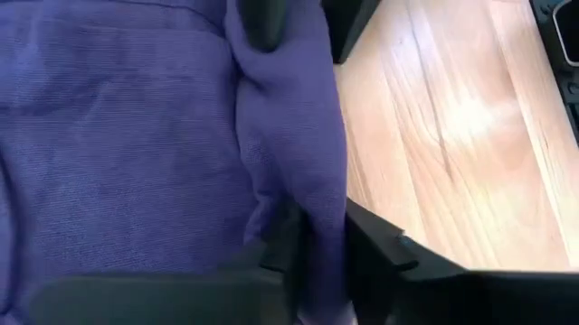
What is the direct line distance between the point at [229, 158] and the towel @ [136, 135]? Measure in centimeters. It comes to 3.4 cm.
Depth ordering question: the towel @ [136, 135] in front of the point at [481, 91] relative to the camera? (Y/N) Y.
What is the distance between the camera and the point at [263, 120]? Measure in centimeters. I'd say 12.2 cm.
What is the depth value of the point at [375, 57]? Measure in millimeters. 144 mm from the camera.
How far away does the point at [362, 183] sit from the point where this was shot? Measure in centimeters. About 12.8 cm.
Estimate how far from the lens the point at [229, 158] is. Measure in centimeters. Depth: 11.3 cm.
